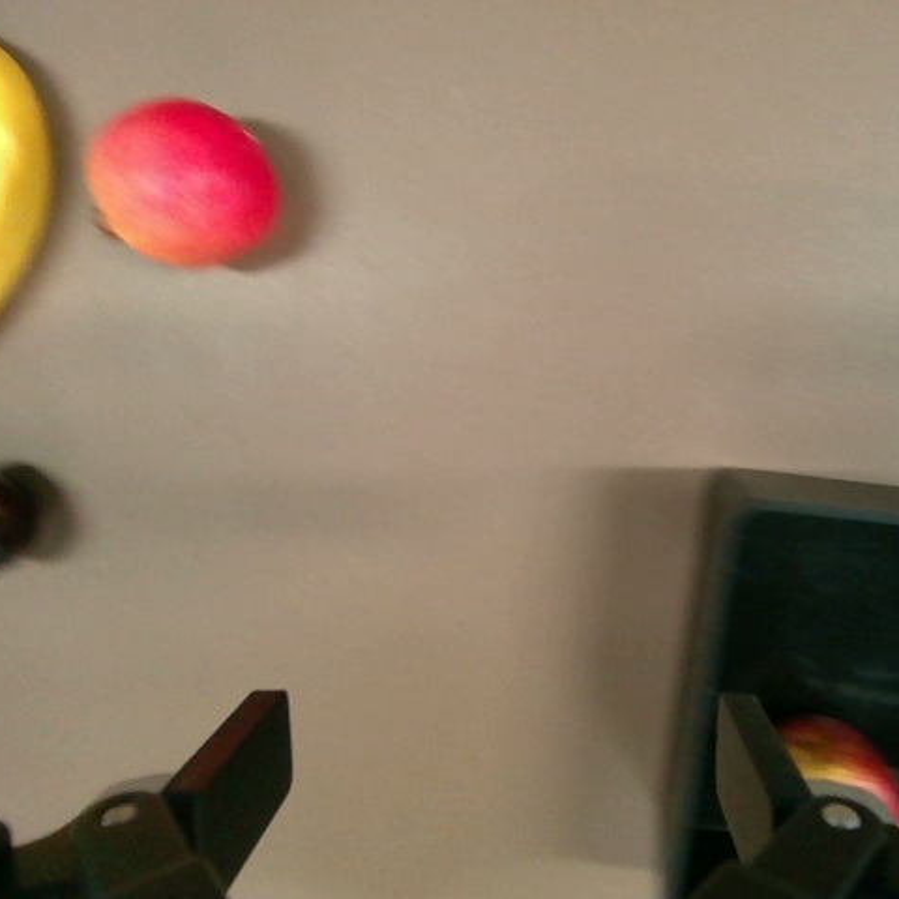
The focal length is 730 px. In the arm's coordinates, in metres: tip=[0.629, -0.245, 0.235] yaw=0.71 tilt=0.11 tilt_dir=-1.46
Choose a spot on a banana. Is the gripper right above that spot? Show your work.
Banana: at (0, 148)
Spot straight below the gripper: (556, 493)
Offset right in the picture ≈ -0.265 m
Offset up in the picture ≈ 0.183 m
Picture right, in the arm's axes = (cos(yaw), sin(yaw)) = (cos(0.71), sin(0.71)) = (0.758, 0.652)
Picture up, in the arm's axes = (-sin(yaw), cos(yaw)) = (-0.652, 0.758)
Move = offset right · picture right + offset up · picture up = -0.265 · (0.758, 0.652) + 0.183 · (-0.652, 0.758) = (-0.320, -0.034) m
New position = tip + move = (0.629, -0.245) + (-0.320, -0.034) = (0.309, -0.279) m
Distance to move = √((-0.320)² + (-0.034)²) = 0.322 m
Lined up (within 0.02 m)? 0.322 ≥ 0.02, so no
